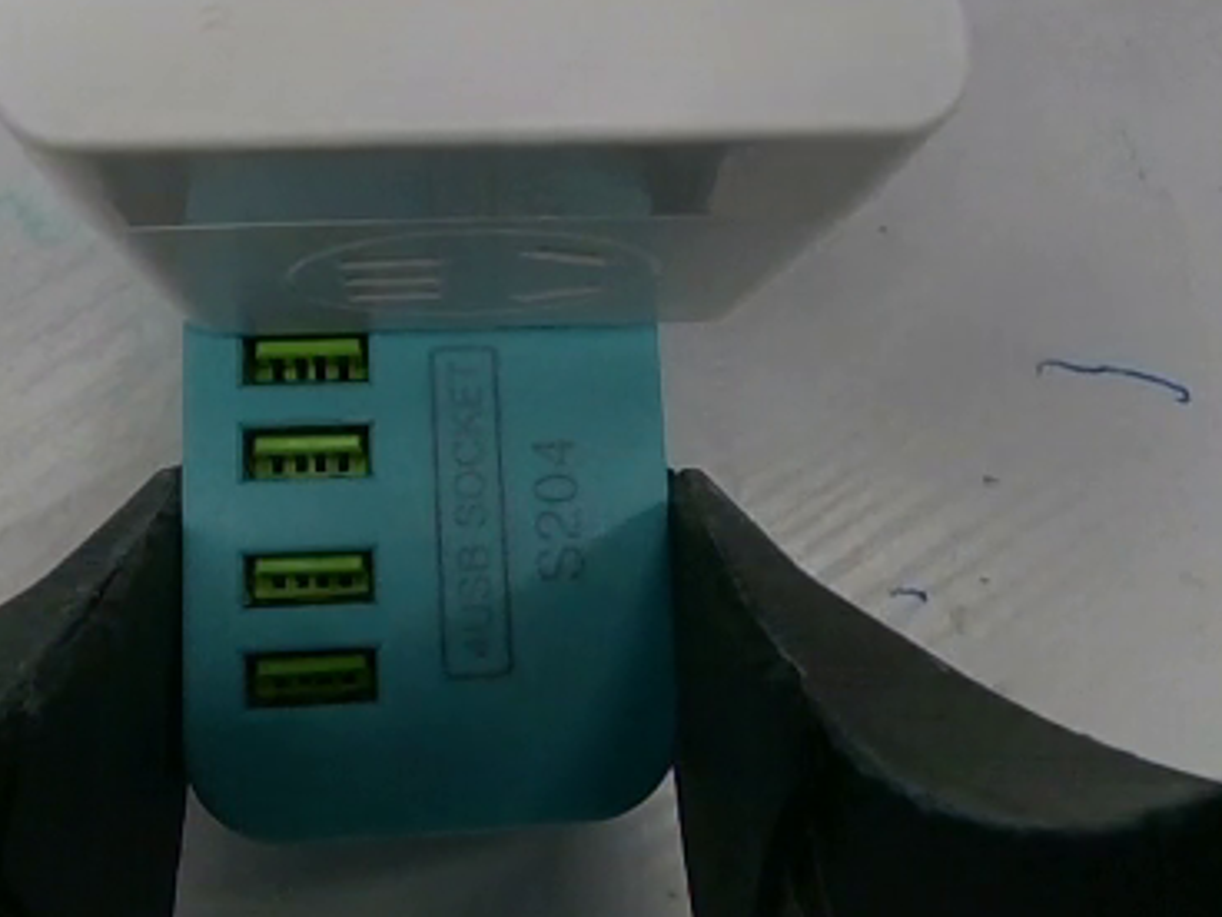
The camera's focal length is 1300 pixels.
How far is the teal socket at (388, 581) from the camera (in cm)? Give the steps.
Actual size: about 4.7 cm
Endpoints: (183, 583), (667, 579)
Apparent size = sqrt((667 - 183)^2 + (583 - 579)^2) = 484 px
Distance = focal length * actual size / apparent size = 1300 * 4.7 / 484 = 12.6 cm
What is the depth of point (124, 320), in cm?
15.7
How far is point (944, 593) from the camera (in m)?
0.170
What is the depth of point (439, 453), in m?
0.128
